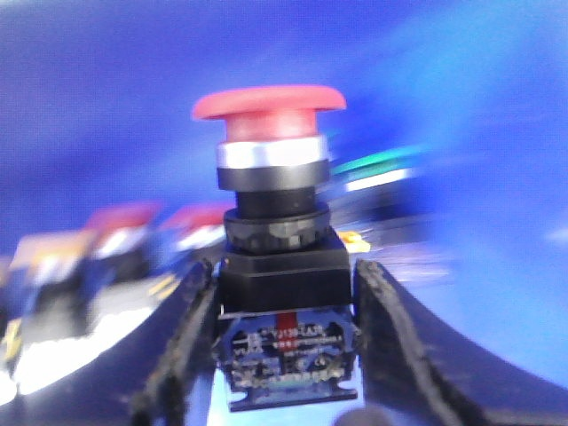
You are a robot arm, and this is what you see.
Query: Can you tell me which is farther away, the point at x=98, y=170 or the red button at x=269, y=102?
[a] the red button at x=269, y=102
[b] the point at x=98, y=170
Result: b
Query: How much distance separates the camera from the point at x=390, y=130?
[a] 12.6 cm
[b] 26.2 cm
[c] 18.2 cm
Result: b
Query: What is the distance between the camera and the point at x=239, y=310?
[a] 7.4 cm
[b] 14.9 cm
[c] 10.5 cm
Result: c
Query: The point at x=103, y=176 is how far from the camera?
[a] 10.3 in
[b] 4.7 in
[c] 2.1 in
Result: a
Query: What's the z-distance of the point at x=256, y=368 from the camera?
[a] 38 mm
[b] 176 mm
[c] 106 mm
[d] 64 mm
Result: c
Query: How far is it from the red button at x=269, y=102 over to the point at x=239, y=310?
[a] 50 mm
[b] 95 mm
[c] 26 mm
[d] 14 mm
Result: a
